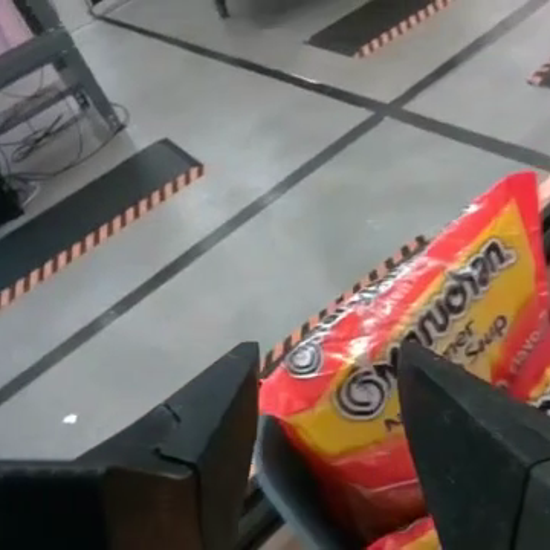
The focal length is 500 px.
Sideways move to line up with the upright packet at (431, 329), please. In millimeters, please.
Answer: 37 mm right
